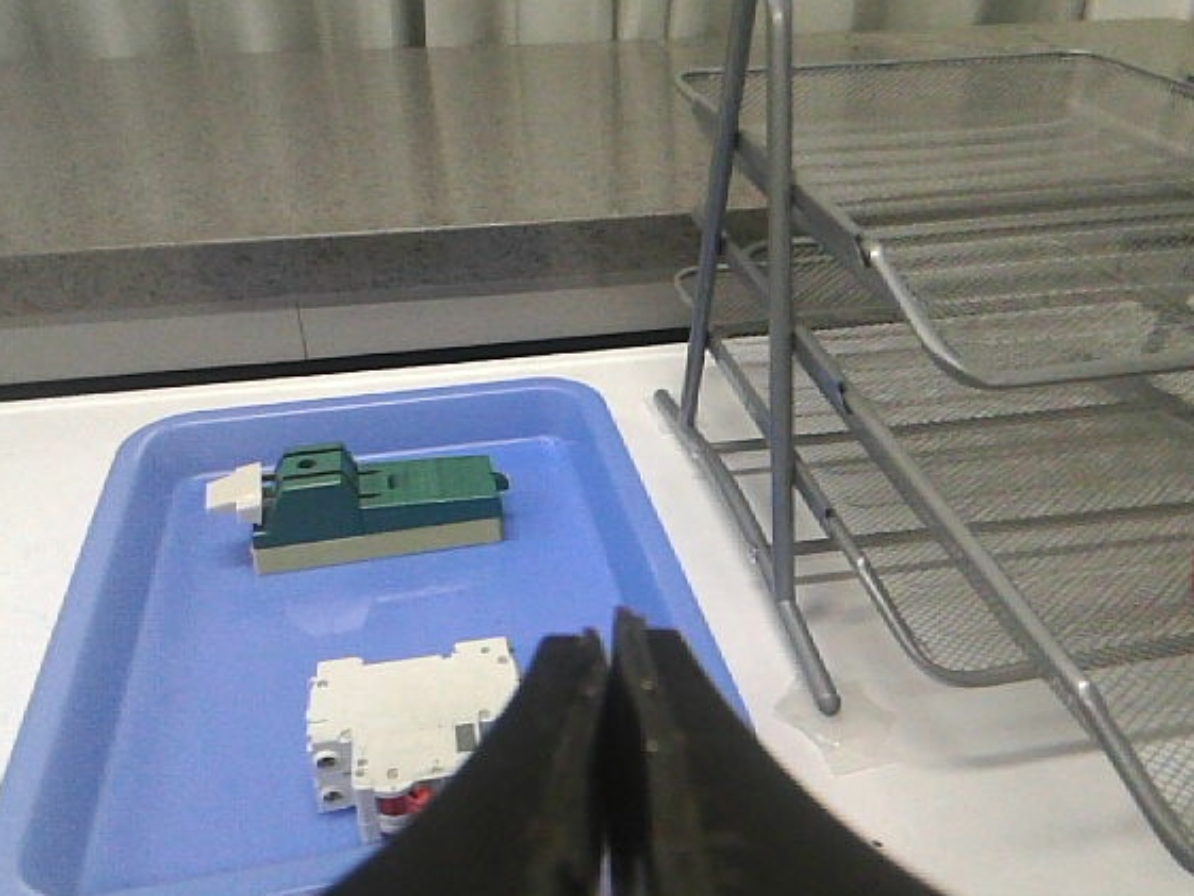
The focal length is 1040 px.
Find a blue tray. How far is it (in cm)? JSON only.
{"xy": [154, 799], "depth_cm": 39.6}
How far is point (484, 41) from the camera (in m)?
1.157
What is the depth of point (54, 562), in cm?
52.9
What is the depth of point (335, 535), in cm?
51.1
